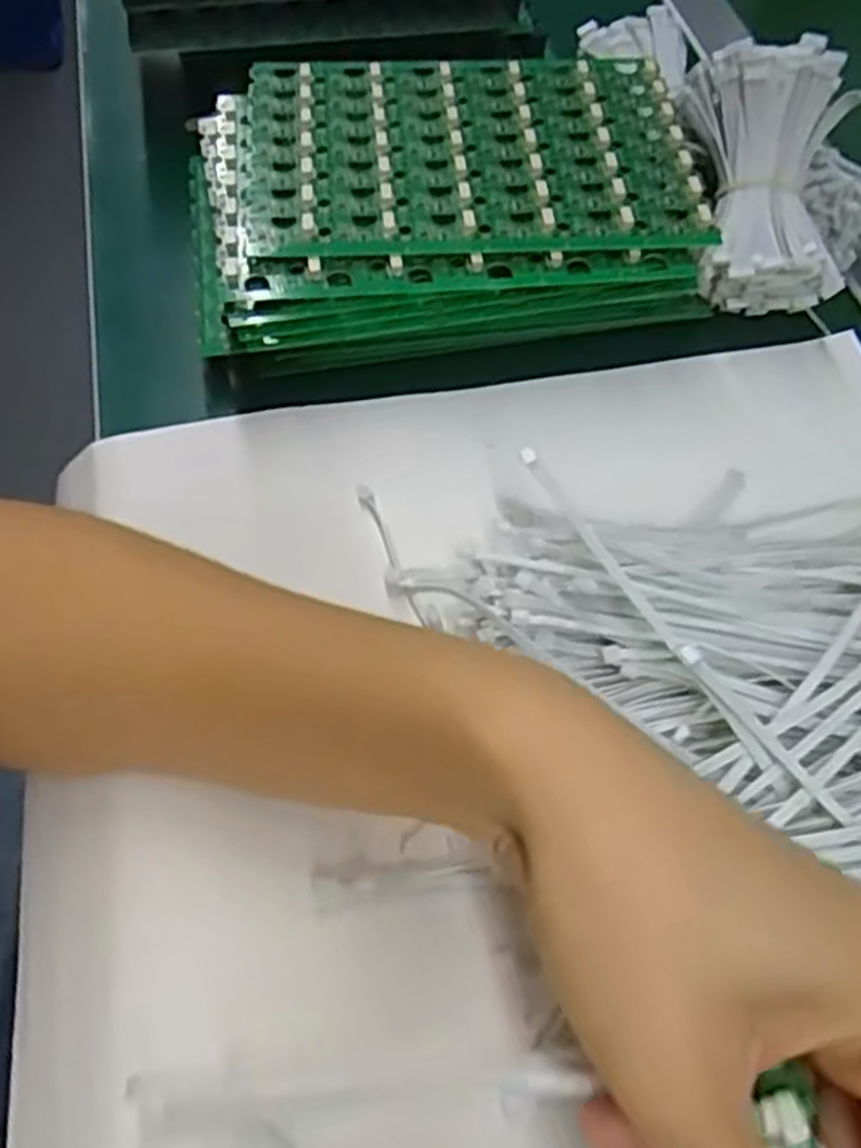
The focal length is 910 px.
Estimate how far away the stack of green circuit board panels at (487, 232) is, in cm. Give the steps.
Opposite edges: (193, 222), (705, 185)
Physical size: about 22.7 cm
Size in pixels = sqrt((705 - 193)^2 + (222 - 185)^2) = 513 px
Depth = focal length * physical size / size in pixels = 910 * 22.7 / 513 = 40.3 cm
